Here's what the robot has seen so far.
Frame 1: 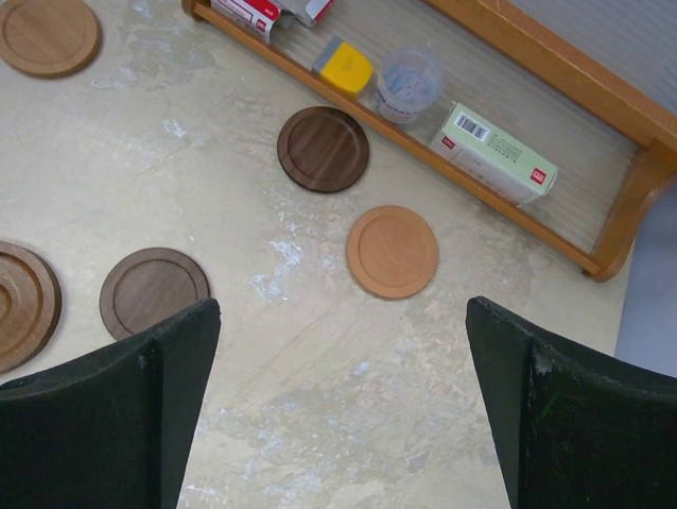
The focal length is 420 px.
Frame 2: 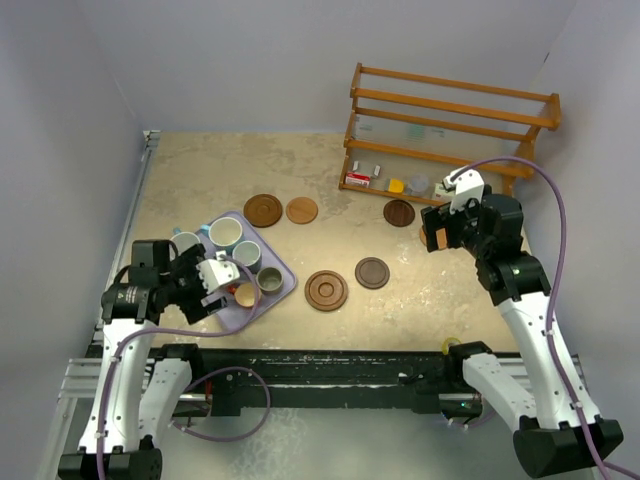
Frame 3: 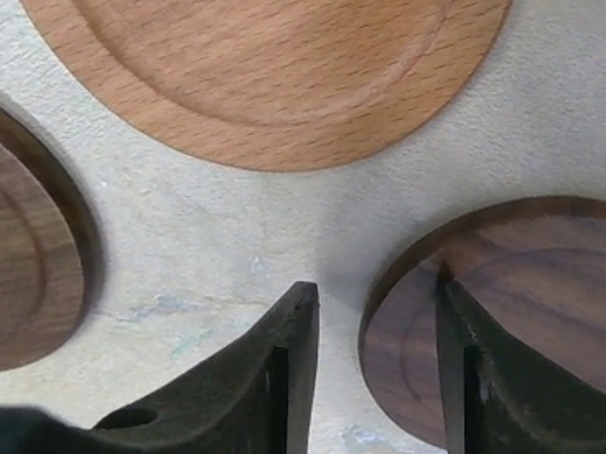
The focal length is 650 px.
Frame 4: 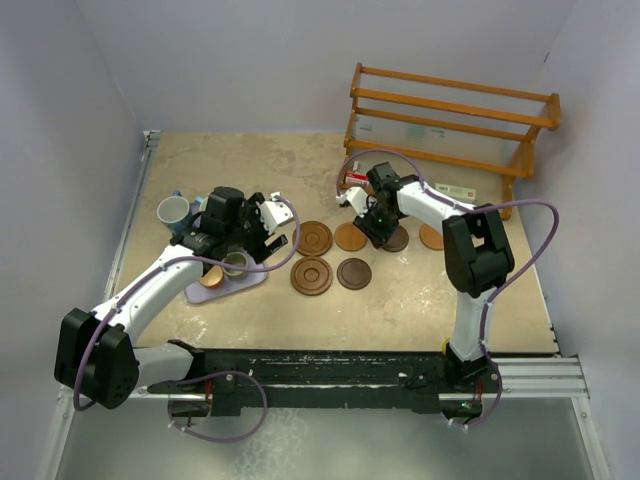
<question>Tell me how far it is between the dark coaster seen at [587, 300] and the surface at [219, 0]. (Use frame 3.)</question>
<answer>approx. 10.4 centimetres</answer>
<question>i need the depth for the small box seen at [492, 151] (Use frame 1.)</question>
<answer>approx. 37.6 centimetres</answer>
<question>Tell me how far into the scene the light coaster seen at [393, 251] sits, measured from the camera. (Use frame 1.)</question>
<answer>approx. 39.9 centimetres</answer>
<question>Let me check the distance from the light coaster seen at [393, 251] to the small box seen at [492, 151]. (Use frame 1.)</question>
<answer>approx. 12.8 centimetres</answer>
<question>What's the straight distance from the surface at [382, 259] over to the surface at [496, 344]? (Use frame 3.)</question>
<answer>approx. 5.5 centimetres</answer>
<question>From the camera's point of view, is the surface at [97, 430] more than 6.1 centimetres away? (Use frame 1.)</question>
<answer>yes</answer>
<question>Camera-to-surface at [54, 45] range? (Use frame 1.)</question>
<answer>approx. 39.1 centimetres</answer>
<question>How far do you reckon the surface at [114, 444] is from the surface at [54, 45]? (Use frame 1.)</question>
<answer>approx. 44.4 centimetres</answer>
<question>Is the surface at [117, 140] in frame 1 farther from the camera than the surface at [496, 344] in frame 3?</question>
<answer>yes</answer>
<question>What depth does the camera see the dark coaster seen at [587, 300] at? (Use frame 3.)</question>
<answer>approx. 14.6 centimetres</answer>
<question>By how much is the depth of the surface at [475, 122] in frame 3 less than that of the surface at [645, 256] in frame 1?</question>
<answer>32.9 centimetres</answer>
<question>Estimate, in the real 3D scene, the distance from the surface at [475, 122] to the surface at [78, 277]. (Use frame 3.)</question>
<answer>approx. 9.7 centimetres</answer>
